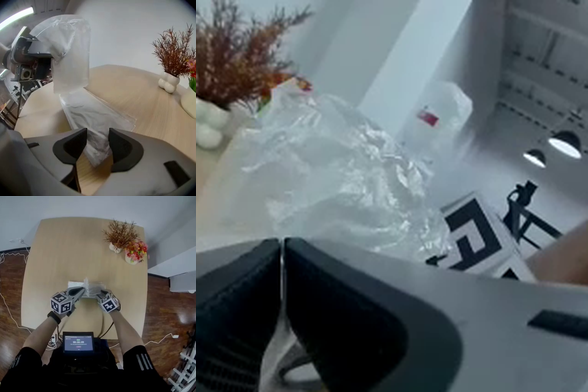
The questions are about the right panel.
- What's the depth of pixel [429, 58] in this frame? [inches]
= 47.8
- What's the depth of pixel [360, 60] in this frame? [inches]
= 36.9
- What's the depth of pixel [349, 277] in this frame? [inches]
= 3.4
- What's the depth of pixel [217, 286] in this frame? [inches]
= 2.8
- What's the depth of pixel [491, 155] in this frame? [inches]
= 210.7
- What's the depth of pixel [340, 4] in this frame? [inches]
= 34.7
